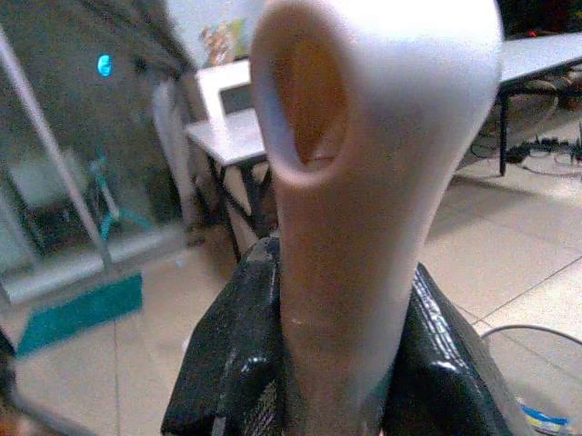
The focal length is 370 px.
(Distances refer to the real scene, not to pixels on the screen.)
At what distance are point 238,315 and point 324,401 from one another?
21mm

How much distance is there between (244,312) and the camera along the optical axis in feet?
0.204

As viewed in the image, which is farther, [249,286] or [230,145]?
[230,145]

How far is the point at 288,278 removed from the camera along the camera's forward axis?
2.35 inches

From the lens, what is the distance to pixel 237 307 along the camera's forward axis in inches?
2.50

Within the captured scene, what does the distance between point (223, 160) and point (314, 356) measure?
80.0 centimetres

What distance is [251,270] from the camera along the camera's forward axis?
70 mm

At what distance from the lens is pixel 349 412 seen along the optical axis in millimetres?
65

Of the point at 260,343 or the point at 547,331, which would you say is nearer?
the point at 260,343

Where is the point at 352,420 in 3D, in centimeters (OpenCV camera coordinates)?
(1.0, 3.6, 6.6)

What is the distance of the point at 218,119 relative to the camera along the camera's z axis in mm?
1221

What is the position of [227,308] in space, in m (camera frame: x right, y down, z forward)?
(-0.012, 0.015, 0.064)

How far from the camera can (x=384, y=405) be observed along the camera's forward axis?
6.5 centimetres

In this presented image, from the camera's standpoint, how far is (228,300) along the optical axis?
66 millimetres

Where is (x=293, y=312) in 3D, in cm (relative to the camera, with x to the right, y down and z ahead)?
(0.0, 1.5, 6.1)

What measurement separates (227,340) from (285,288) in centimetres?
1.2

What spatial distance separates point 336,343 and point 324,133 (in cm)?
3.4

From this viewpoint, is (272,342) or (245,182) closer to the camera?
(272,342)

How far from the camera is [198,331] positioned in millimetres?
64

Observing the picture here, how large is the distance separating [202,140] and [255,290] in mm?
988
